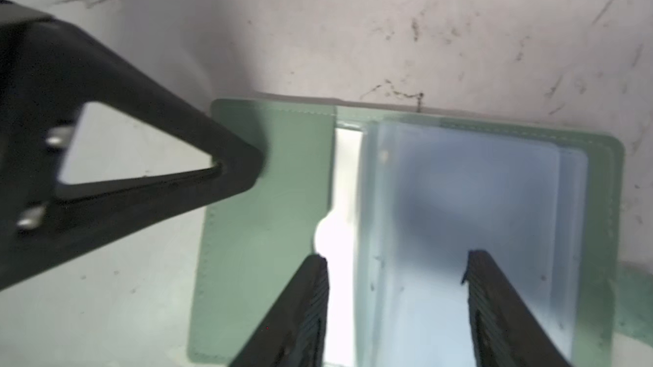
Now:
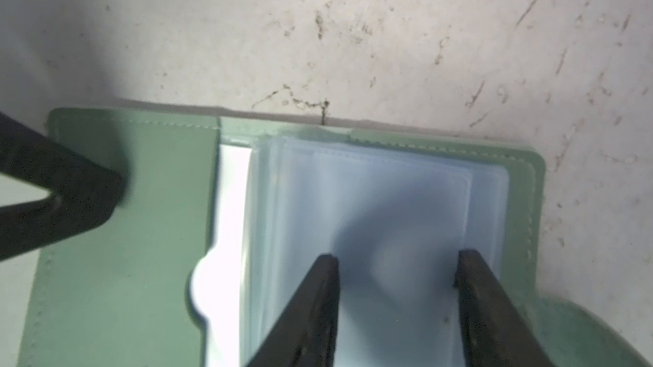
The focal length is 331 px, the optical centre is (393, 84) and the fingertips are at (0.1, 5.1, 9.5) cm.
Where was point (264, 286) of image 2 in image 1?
[374, 243]
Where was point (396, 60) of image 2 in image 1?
[481, 58]
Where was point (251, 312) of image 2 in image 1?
[363, 264]
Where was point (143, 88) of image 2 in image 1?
[275, 83]
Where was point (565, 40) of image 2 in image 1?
[641, 36]
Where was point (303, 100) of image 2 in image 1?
[402, 92]
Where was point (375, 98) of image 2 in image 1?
[463, 90]
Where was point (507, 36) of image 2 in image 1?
[584, 34]
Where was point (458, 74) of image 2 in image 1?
[538, 68]
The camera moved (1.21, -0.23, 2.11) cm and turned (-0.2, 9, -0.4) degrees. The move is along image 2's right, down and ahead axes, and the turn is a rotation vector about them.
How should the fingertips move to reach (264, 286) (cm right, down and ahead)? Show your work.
Same point in image 1: (374, 243)
Lens distortion: small
With the camera's turn undone = (374, 243) rotated by (0.2, -9, 0.4) degrees = (320, 245)
Parallax in x = 320 − 264 = 56 px
Pixels from centre = 320 − 393 = -73 px
Depth = (focal length × move right − pixels from centre × move ahead) / parallax = (331 × 1.21 − (-73) × 2.11) / 56 = (400.51 − (-154.03)) / 56 = 554.54 / 56 = 9.9 cm
Right of the camera ≈ -3.9 cm
Down from the camera ≈ 5.7 cm
From the fingertips = (right, down, depth) − fingertips = (-3.9, 5.7, 9.9) − (0.1, 5.1, 9.5) = (-4.0, 0.6, 0.4) cm
Between the fingers? maybe
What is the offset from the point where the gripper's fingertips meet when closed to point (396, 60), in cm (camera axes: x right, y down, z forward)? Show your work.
Same point in image 1: (481, 58)
Lens distortion: small
With the camera's turn undone = (481, 58) rotated by (0.2, -9, 0.4) degrees = (427, 58)
Parallax in x = 427 − 396 = 31 px
Pixels from centre = 427 − 393 = 34 px
Depth = (focal length × move right − pixels from centre × move ahead) / parallax = (331 × 1.21 − 34 × 2.11) / 31 = (400.51 − 71.74) / 31 = 328.77 / 31 = 10.6 cm
Right of the camera = (x − centre x) × depth / focal length = (396 − 393) × 10.6 / 331 = 0.1 cm
Down from the camera = (y − centre y) × depth / focal length = (60 − 84) × 10.6 / 331 = -0.8 cm
From the fingertips = (right, down, depth) − fingertips = (0.1, -0.8, 10.6) − (0.1, 5.1, 9.5) = (0.0, -5.9, 1.1) cm
Between the fingers? no
